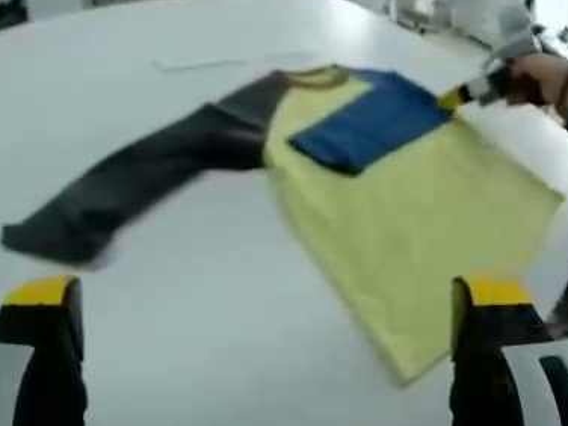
Please verify whether the lens is less than 20cm from the point at (472, 302). (Y/N)
Answer:
Y
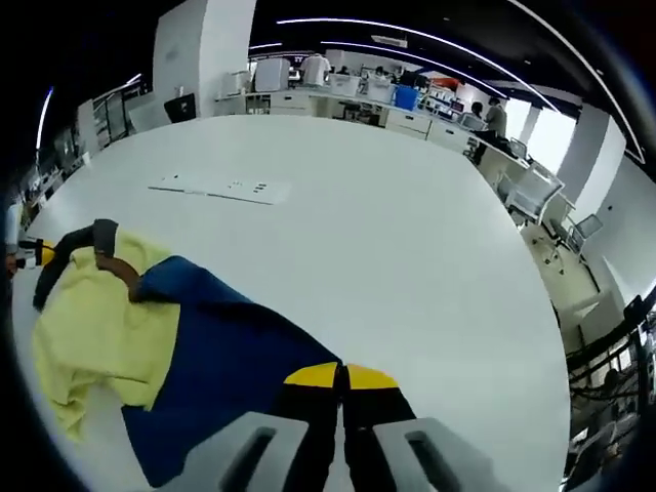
Please verify whether the lens is less than 10cm from the point at (309, 193). (Y/N)
Answer:
N
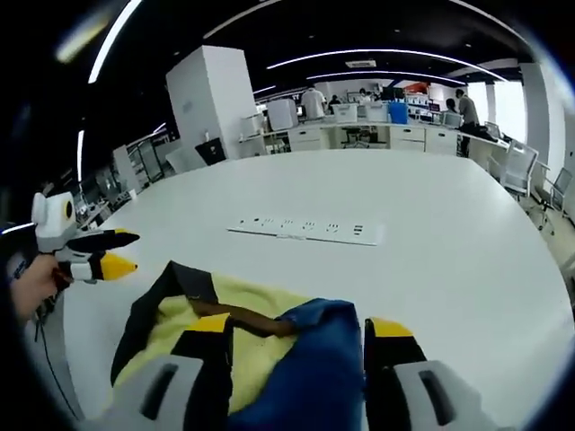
Please verify whether the lens is less than 60cm from the point at (202, 233). (Y/N)
Answer:
Y
